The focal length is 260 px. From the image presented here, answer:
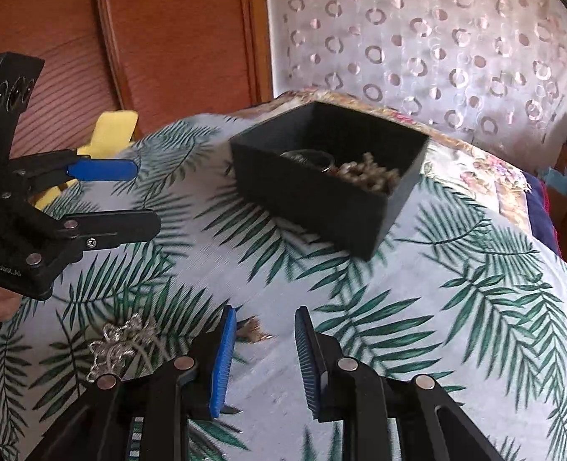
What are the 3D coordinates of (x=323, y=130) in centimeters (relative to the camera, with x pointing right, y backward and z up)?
(4.4, -26.1, 10.7)

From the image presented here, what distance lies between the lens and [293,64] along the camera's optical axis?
1906mm

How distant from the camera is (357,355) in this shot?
12.6 centimetres

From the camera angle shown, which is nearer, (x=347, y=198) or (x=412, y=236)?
(x=347, y=198)

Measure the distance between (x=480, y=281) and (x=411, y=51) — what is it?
6.379 feet

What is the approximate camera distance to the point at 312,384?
0.246ft

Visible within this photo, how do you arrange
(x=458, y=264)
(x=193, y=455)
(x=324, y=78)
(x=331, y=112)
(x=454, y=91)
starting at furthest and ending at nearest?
(x=324, y=78)
(x=454, y=91)
(x=331, y=112)
(x=458, y=264)
(x=193, y=455)

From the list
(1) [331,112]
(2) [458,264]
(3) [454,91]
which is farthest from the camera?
(3) [454,91]

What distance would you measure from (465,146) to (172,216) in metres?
1.314

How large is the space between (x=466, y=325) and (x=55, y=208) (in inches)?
17.82

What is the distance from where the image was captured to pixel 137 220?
4.61 inches

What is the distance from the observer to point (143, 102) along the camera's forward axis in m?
0.762

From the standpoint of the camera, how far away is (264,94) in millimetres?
1323

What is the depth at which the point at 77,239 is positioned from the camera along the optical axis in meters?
0.087

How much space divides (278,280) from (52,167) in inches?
7.17

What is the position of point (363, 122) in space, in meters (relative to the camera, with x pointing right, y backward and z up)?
(0.080, -0.232, 0.108)

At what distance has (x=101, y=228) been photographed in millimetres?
101

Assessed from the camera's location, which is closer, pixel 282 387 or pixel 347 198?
pixel 282 387

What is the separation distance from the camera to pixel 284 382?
118 mm

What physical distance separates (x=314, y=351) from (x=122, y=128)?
2.197 feet

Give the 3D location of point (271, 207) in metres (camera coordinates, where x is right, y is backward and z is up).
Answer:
(-0.009, -0.207, 0.019)

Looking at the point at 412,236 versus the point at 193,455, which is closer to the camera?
the point at 193,455

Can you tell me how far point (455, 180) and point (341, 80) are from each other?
1.469m
